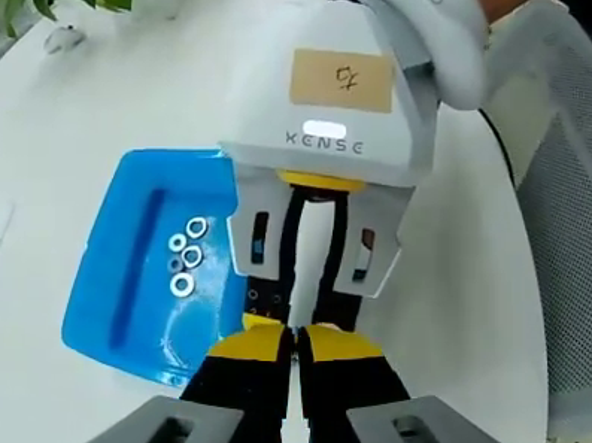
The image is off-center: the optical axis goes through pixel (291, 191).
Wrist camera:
Where would the tan label be in the camera's coordinate system (x right, y down, z forward)? Give x, y, z in millimeters.
(15, -25, 73)
